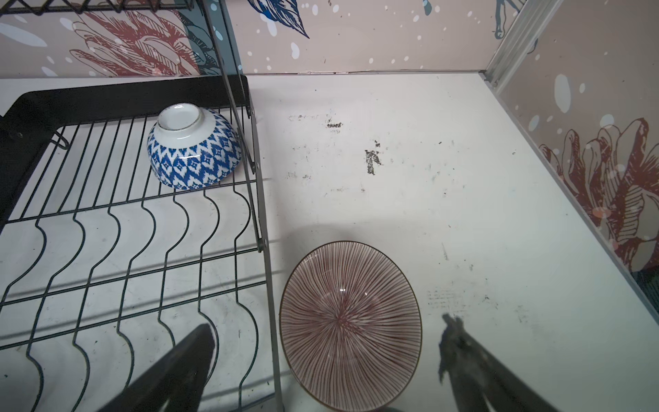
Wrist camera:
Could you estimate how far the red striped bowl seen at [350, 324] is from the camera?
Around 8.7 inches
